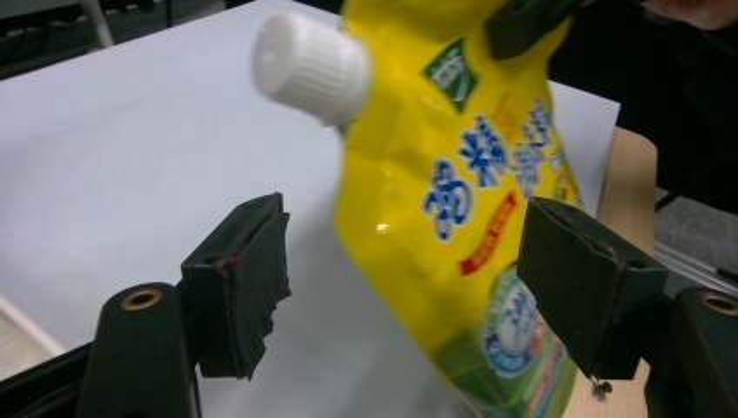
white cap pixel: (x=308, y=65)
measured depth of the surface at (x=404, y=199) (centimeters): 11.0
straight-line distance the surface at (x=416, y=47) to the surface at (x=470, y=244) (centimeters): 6.6
